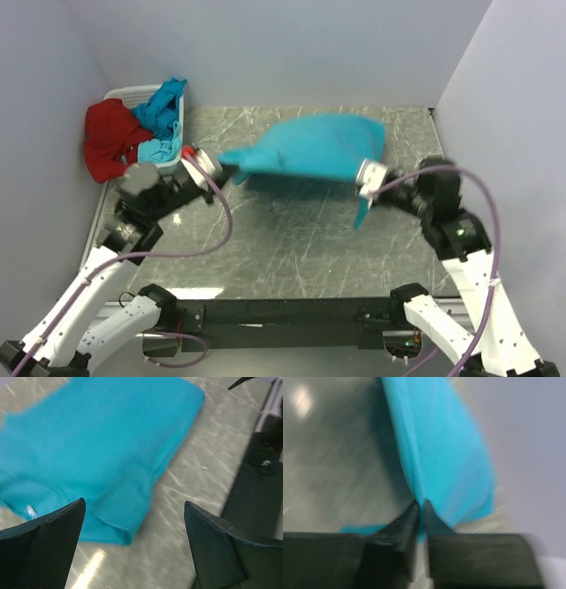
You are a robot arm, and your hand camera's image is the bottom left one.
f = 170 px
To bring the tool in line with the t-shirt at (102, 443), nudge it left.
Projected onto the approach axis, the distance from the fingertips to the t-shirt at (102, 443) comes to 0.28 m.
